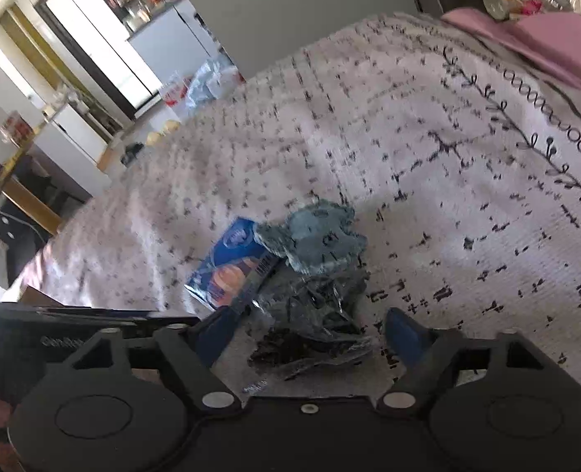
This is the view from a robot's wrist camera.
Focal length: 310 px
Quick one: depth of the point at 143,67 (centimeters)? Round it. approximately 250 cm
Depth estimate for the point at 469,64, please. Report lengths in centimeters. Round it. approximately 21 cm
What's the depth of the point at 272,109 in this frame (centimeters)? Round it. approximately 36 cm
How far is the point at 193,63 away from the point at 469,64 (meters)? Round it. approximately 2.55 m
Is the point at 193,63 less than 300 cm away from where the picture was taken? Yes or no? yes
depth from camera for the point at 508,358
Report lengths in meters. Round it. approximately 0.07 m
